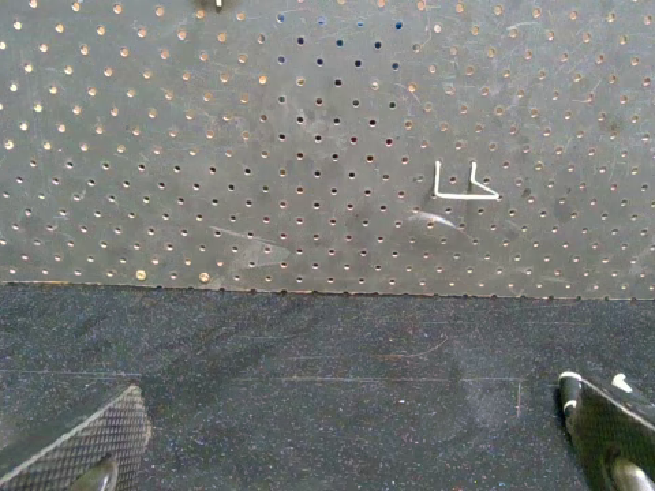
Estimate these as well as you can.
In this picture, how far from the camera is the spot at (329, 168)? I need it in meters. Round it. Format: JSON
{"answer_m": 0.33}
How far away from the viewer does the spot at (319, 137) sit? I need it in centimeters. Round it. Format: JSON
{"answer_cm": 32}
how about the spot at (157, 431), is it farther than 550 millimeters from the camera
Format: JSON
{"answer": false}
